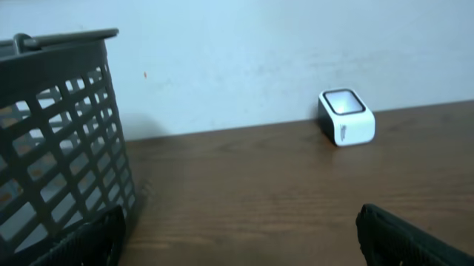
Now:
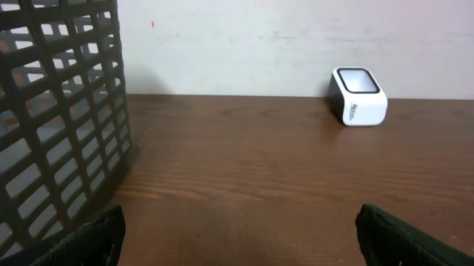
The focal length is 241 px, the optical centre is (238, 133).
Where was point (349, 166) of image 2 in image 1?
[346, 189]
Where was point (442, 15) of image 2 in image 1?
[411, 31]
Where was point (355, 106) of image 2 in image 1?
[345, 126]
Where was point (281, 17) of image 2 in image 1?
[263, 52]
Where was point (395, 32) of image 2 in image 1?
[372, 51]
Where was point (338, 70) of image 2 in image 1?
[324, 94]
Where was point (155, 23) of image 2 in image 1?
[147, 73]
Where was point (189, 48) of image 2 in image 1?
[181, 91]
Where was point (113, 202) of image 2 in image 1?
[124, 257]
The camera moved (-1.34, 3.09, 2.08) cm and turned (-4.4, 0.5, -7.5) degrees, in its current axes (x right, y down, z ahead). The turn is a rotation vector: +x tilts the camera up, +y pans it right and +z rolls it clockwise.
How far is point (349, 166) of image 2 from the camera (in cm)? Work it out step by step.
In image 1: (346, 189)
Lens distortion: small
Corrected for the turn = (346, 189) rotated by (4.4, -0.5, 7.5) degrees = (335, 183)
Parallax in y = 183 − 166 = 17 px
Pixels from centre = 183 − 133 = 50 px
Depth = (focal length × move down − pixels from centre × move ahead) ÷ parallax = (241 × 3.09 − 50 × 2.08) ÷ 17 = (744.69 − 104) ÷ 17 = 640.69 ÷ 17 = 37.7 cm
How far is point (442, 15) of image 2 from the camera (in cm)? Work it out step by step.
In image 1: (411, 31)
Lens distortion: small
Corrected for the turn = (411, 31) rotated by (4.4, -0.5, 7.5) degrees = (427, 34)
Parallax in y = 34 − 15 = 19 px
Pixels from centre = 34 − 133 = -99 px
Depth = (focal length × move down − pixels from centre × move ahead) ÷ parallax = (241 × 3.09 − (-99) × 2.08) ÷ 19 = (744.69 − (-205.92)) ÷ 19 = 950.61 ÷ 19 = 50.0 cm
